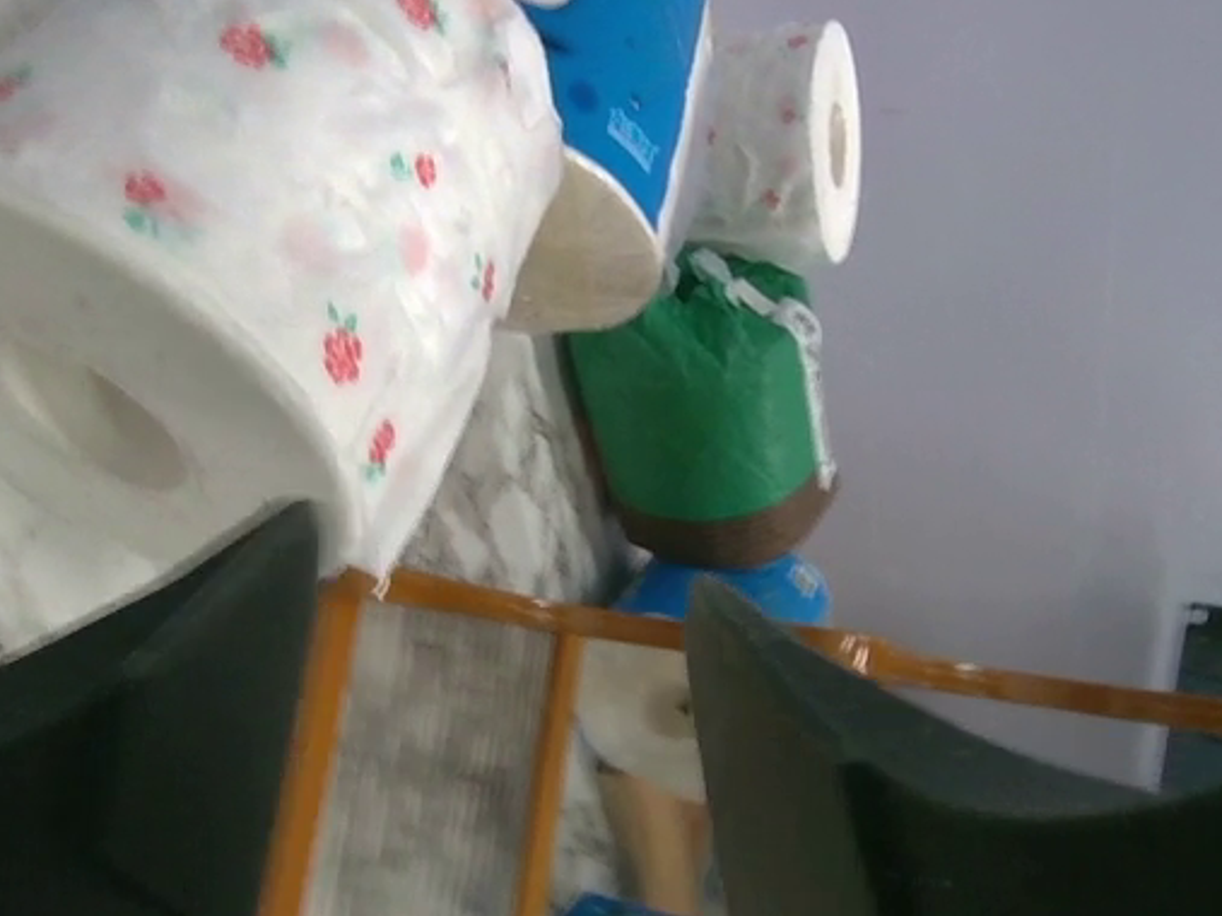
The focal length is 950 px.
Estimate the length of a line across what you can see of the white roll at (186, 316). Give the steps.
Physical span ~ 15.2 cm
Edge pixels: (1, 471), (531, 31)
Apparent span = sqrt((531 - 1)**2 + (471 - 31)**2) = 689 px
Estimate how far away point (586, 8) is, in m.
0.26
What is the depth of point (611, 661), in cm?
45.9
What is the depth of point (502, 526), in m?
0.42
